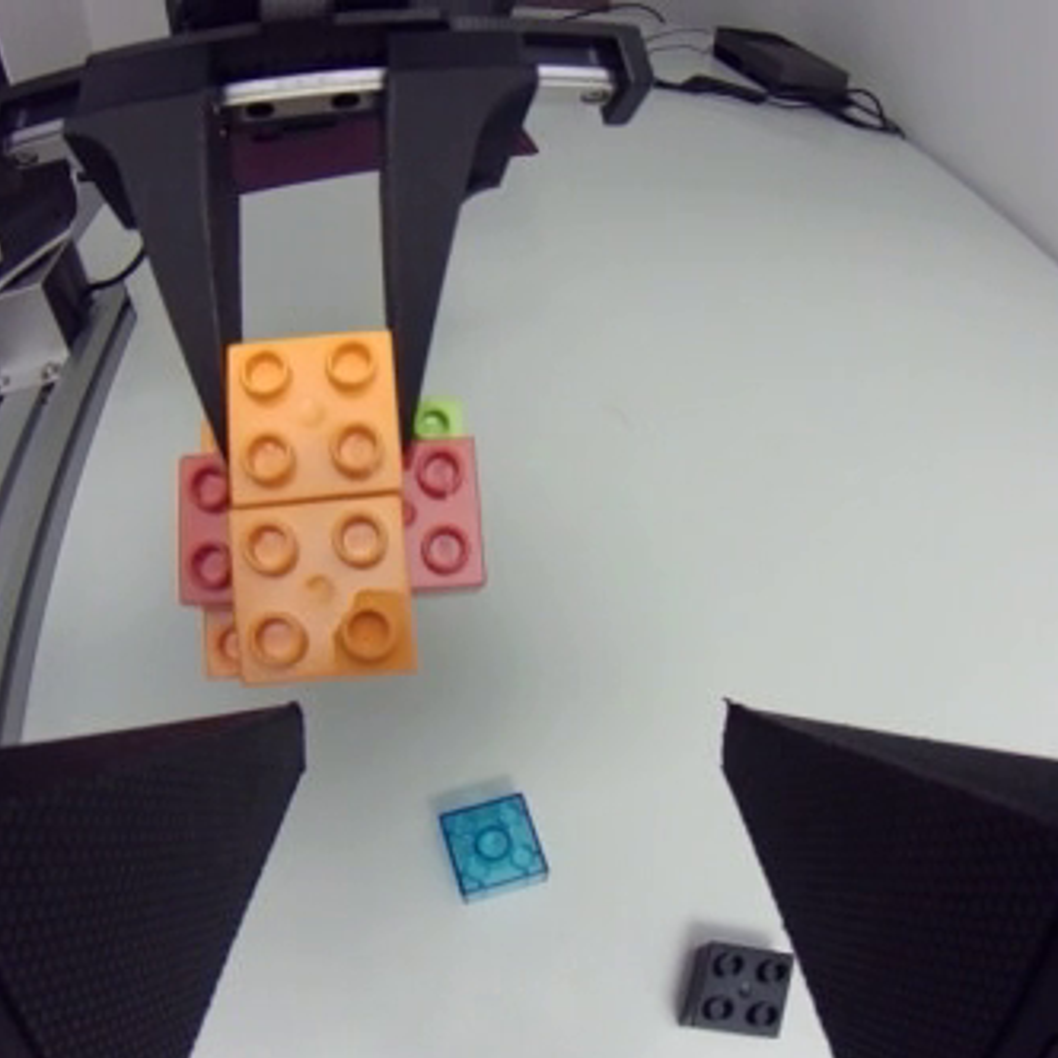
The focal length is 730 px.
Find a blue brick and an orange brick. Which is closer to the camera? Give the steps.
Blue brick: pixel (492, 833), depth ~ 23.3 cm
Orange brick: pixel (320, 572), depth ~ 12.1 cm
Comparison: 12.1 < 23.3
Answer: orange brick
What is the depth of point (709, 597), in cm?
32.1
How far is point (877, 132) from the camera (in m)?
0.780
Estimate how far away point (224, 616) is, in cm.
13.8
